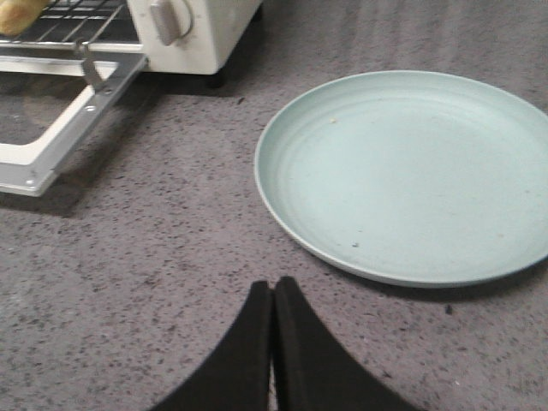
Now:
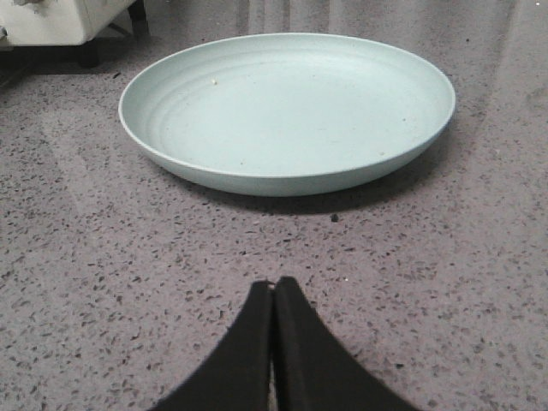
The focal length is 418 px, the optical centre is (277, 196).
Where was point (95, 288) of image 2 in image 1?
hidden
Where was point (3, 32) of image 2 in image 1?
[146, 61]
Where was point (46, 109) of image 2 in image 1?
[183, 140]
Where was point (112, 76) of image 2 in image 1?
[237, 101]
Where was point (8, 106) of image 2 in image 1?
[151, 133]
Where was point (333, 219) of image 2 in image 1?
[447, 311]
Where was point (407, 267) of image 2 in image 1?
[516, 378]
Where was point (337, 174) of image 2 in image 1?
[459, 282]
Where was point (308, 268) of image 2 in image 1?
[422, 365]
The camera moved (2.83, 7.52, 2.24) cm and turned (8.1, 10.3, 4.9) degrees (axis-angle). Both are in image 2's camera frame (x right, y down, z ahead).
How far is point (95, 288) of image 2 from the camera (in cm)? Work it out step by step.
Same point in image 1: hidden, so can't triangulate
Depth ≈ 17.5 cm
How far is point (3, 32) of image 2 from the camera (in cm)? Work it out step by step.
Same point in image 1: (146, 61)
Lens distortion: small
With the camera's turn undone = (146, 61) rotated by (-8.1, -10.3, -4.9) degrees = (54, 131)
Parallax in y = 131 - 32 = 99 px
Pixels from centre = 131 - 196 = -65 px
Depth = (focal length * move down - pixels from centre * move ahead) / parallax = (418 * 7.52 - (-65) * 2.24) / 99 = (3143.36 - (-145.6)) / 99 = 3288.96 / 99 = 33.2 cm
